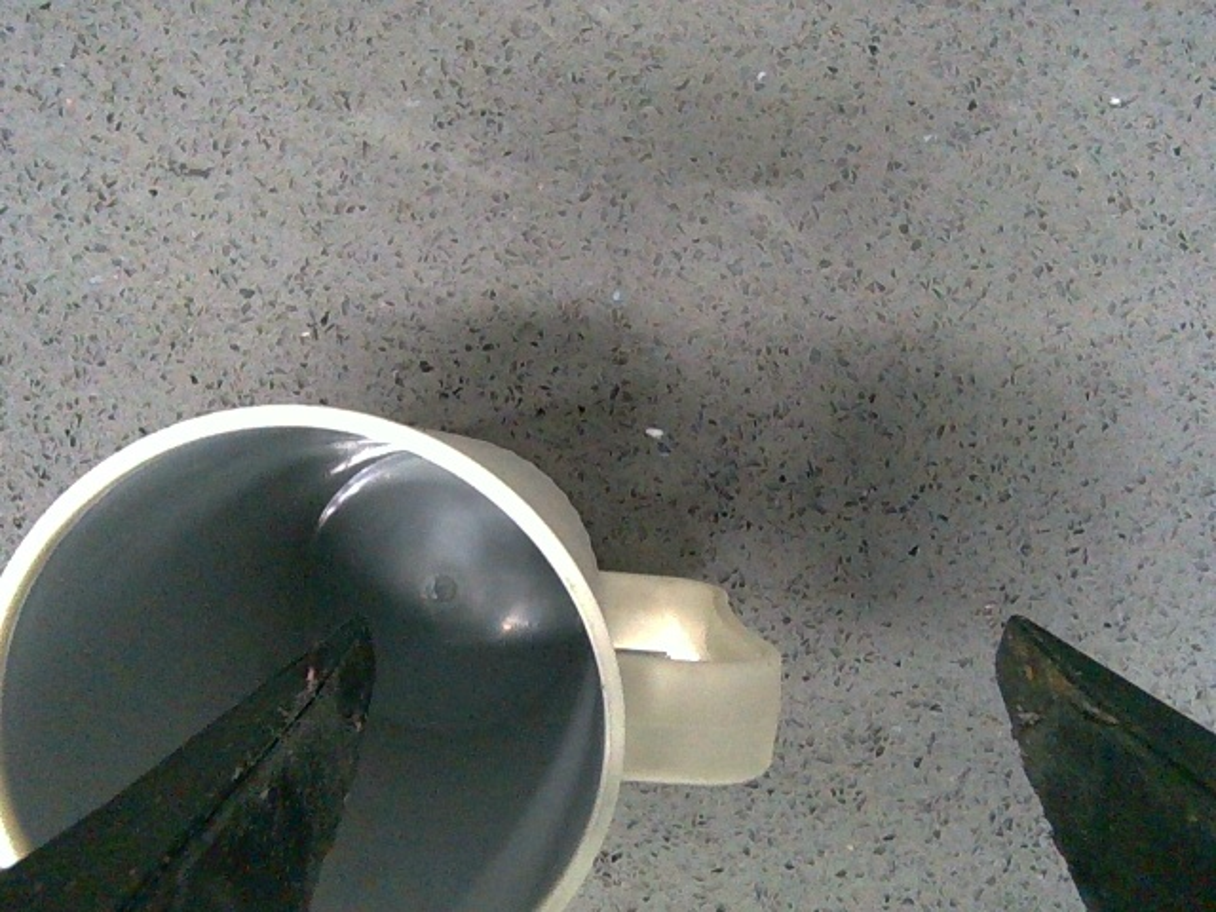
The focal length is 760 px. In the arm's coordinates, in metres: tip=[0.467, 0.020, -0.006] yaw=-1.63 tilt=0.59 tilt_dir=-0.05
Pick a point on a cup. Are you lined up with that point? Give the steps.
Cup: pixel (546, 679)
Where the gripper would land: (656, 612)
Error right in the picture ≈ -0.023 m
Error up in the picture ≈ -0.024 m
Picture right, in the arm's axes = (cos(yaw), sin(yaw)) = (cos(-1.63), sin(-1.63)) = (-0.059, -0.998)
Picture up, in the arm's axes = (-sin(yaw), cos(yaw)) = (0.998, -0.059)
Move = error right × picture right + error up × picture up = -0.023 × (-0.059, -0.998) + (-0.024) × (0.998, -0.059) = (-0.023, 0.024) m
Target = tip + move = (0.467, 0.020) + (-0.023, 0.024) = (0.444, 0.044) m
Length of the move = √((-0.023)² + 0.024²) = 0.033 m
Lined up (within 0.02 m)? 0.033 ≥ 0.02, so no
